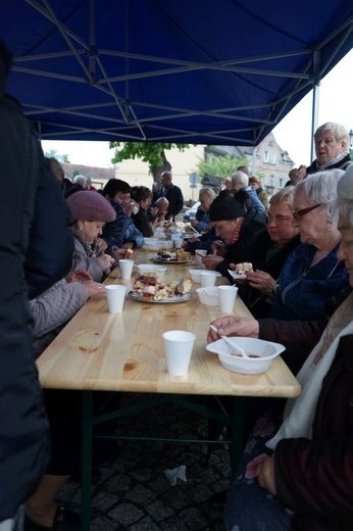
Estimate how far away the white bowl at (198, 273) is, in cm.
309.2
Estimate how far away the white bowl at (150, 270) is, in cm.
320.7
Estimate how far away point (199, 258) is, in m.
4.102
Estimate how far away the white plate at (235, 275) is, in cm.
286.3
